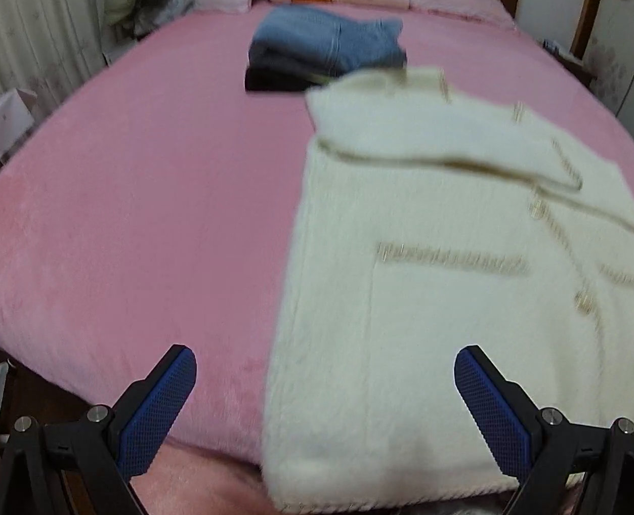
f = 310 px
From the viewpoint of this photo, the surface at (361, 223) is 27.4 centimetres away.
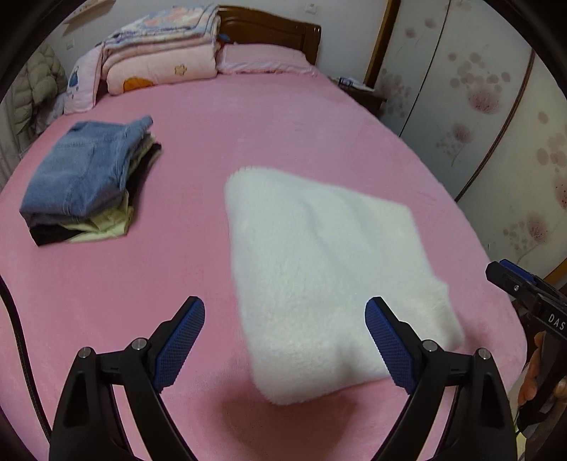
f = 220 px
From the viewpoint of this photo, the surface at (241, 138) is 49.8 centimetres away.
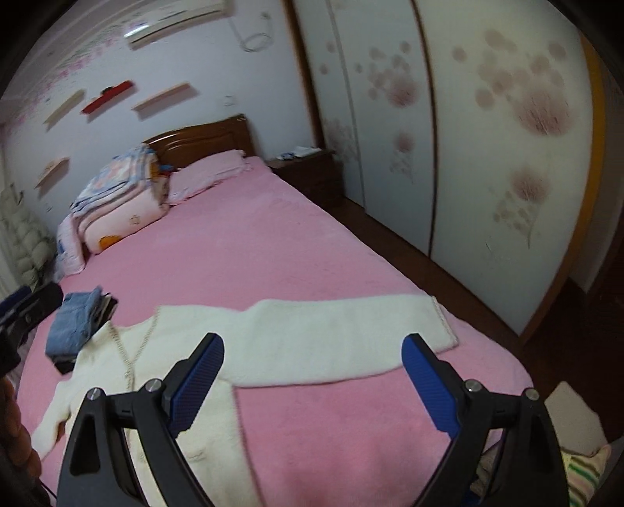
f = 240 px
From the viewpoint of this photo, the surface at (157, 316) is 52.1 centimetres away.
